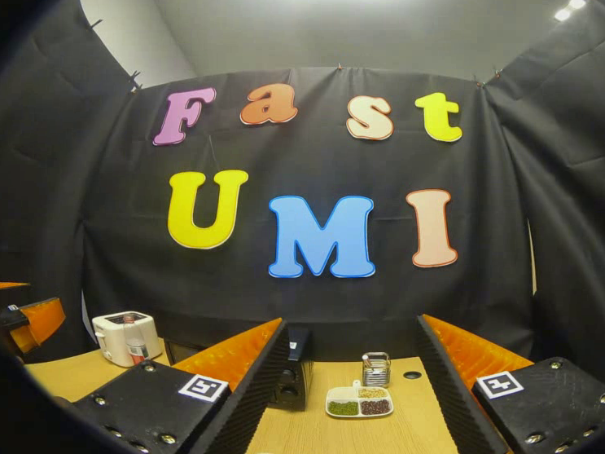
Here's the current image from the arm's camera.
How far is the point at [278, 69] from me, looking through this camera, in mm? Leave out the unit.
1003

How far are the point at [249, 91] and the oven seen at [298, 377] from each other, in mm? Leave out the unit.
1162

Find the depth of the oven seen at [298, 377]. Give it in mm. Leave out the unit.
472

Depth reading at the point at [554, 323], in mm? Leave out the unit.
495

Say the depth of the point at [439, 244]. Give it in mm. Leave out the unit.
753

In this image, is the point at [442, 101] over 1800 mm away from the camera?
No

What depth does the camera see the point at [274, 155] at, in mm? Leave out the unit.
892

